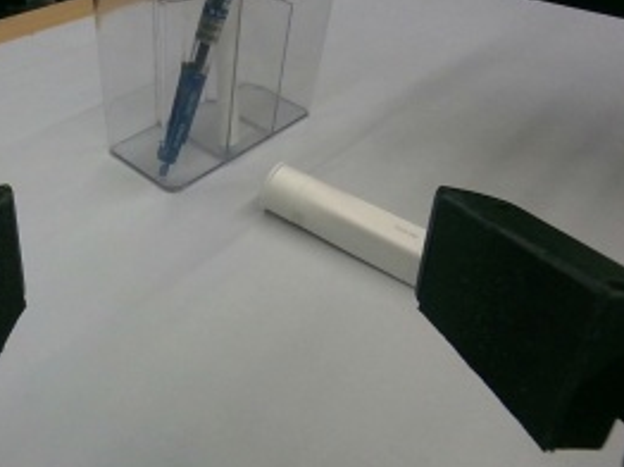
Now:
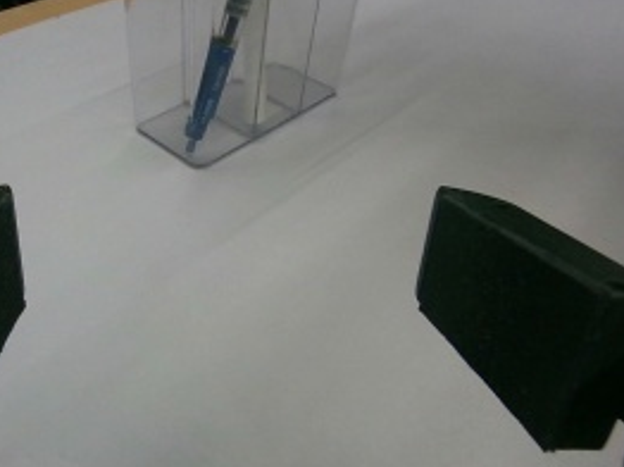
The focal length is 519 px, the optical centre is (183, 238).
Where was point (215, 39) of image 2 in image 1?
[186, 64]
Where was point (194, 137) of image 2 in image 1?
[167, 160]
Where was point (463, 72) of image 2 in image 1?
[432, 91]
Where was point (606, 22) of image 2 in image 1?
[567, 42]
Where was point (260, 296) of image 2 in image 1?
[234, 321]
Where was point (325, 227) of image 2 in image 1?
[297, 249]
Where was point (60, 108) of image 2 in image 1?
[34, 129]
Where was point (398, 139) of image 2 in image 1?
[370, 159]
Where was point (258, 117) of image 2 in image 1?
[231, 139]
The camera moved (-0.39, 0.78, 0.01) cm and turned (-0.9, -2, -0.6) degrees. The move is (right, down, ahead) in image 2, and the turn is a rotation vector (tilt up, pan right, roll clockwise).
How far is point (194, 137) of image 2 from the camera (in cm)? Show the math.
Match in image 1: (167, 160)
Lens distortion: small
Without the rotation = (167, 160) rotated by (0.9, 2, 0.6) degrees = (186, 152)
Shift in y = 152 - 137 = 15 px
Pixels from centre = 152 - 238 = -86 px
Depth = (focal length * move down - pixels from centre * move ahead) / shift = (519 * 0.78 - (-86) * 0.01) / 15 = (404.82 - (-0.86)) / 15 = 405.68 / 15 = 27.0 cm
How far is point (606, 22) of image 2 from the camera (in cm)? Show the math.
Match in image 1: (567, 42)
Lens distortion: small
Without the rotation = (567, 42) rotated by (0.9, 2, 0.6) degrees = (600, 31)
Shift in y = 31 - 22 = 9 px, too small to triangulate
Depth: about 41.2 cm
